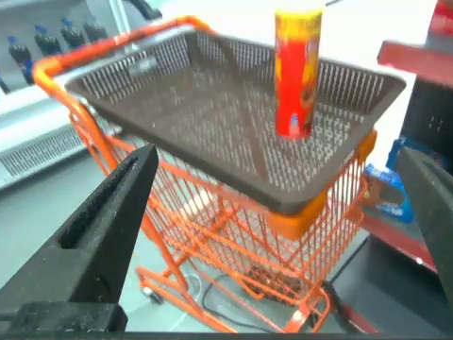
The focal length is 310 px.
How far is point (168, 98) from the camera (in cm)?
66.1
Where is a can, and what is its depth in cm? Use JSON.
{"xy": [297, 23], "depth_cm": 41.1}
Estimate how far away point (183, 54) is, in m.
0.74
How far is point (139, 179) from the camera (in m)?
0.11
